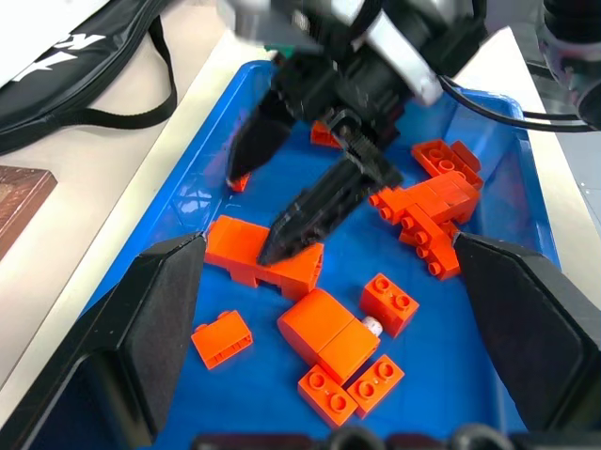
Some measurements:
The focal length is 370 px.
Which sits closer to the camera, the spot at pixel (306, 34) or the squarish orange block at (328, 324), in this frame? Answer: the spot at pixel (306, 34)
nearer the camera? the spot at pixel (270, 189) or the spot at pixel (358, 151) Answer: the spot at pixel (358, 151)
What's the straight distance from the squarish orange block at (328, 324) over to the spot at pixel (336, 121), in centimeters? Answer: 10 centimeters
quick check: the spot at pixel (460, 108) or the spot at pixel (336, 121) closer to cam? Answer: the spot at pixel (336, 121)
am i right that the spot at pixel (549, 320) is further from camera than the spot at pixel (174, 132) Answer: no
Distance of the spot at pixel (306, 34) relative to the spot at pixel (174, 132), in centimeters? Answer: 22 centimeters
